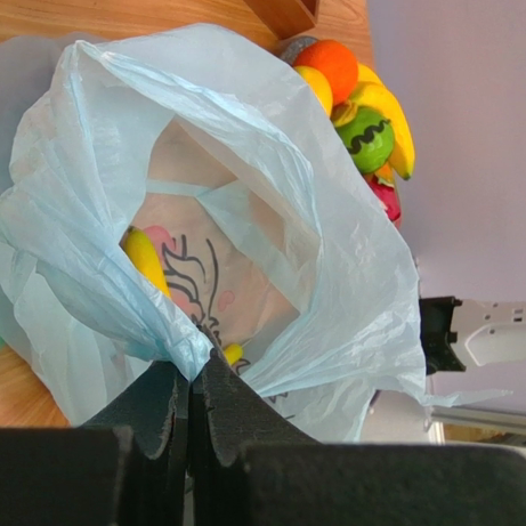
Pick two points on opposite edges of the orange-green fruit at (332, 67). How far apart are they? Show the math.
True size ≈ 7.0 cm
Edge pixels: (310, 46), (354, 87)
Apparent size = sqrt((354 - 310)^2 + (87 - 46)^2) = 60 px
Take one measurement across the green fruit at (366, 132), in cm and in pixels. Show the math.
True size ≈ 6.8 cm
Edge pixels: (356, 114), (384, 164)
Apparent size = sqrt((384 - 356)^2 + (164 - 114)^2) = 57 px
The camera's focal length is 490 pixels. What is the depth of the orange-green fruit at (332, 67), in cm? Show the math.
Depth = focal length * true size / apparent size = 490 * 7.0 / 60 = 57.2 cm
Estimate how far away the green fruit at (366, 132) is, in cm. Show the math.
Depth = focal length * true size / apparent size = 490 * 6.8 / 57 = 58.5 cm
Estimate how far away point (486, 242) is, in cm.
80.4
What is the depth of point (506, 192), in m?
0.766
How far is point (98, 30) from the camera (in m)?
0.384
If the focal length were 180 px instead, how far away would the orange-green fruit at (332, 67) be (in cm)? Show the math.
Depth = focal length * true size / apparent size = 180 * 7.0 / 60 = 21.0 cm
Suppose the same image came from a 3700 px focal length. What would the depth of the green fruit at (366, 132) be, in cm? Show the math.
Depth = focal length * true size / apparent size = 3700 * 6.8 / 57 = 441.4 cm
